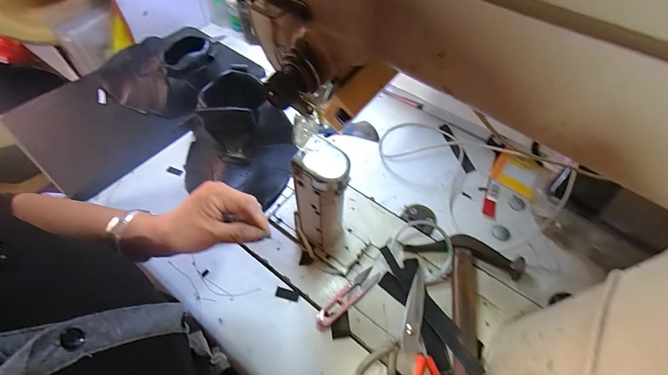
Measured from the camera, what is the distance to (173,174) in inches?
20.72

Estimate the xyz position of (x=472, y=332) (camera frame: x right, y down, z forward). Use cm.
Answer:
(16.5, 17.2, 37.8)

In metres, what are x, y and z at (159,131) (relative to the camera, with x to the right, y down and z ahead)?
(-0.303, -0.097, 0.553)

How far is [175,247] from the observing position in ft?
0.991

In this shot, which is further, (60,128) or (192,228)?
(60,128)

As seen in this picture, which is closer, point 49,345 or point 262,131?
point 49,345

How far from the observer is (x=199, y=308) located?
0.408 m

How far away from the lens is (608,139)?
113mm

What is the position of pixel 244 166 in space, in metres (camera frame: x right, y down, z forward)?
(-0.140, -0.033, 0.496)

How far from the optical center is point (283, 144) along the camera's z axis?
533 mm

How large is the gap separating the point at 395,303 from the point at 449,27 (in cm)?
36.7

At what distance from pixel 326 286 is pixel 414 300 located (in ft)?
0.378

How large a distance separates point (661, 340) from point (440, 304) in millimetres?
257

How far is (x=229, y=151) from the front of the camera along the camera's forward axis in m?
0.495

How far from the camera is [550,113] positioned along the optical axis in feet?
0.405

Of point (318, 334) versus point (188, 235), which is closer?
point (188, 235)

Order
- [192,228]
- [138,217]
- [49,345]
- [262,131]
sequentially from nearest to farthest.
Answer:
[49,345], [192,228], [138,217], [262,131]

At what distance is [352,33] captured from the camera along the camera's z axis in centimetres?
14.5

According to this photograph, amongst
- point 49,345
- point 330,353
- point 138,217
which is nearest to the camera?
point 49,345

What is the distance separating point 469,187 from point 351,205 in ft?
0.648

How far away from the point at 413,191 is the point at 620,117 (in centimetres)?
40.7

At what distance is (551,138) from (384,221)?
1.153 feet

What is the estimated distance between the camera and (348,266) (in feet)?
1.408
